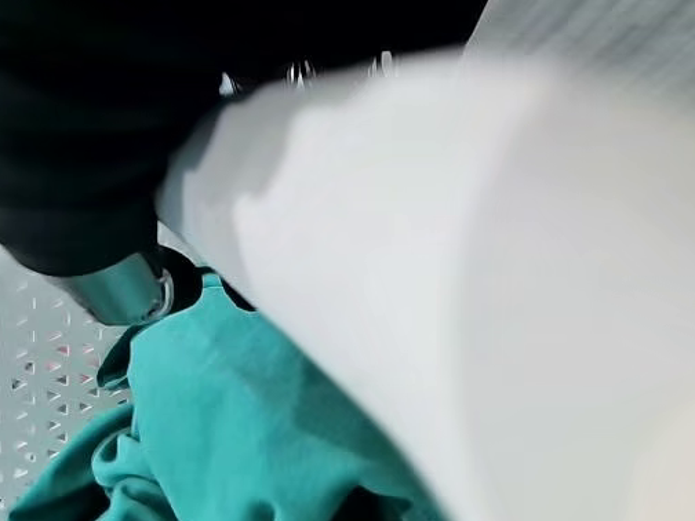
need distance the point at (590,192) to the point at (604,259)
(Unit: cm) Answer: Roughly 0.7 centimetres.
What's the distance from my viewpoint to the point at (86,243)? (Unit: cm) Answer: Roughly 8.2 centimetres.
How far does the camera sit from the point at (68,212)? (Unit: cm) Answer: Roughly 7.7 centimetres.
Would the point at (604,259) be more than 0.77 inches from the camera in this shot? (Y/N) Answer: Y.
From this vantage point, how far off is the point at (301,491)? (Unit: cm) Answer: Roughly 11.3 centimetres.
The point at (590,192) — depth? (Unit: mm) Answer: Roughly 41 millimetres.
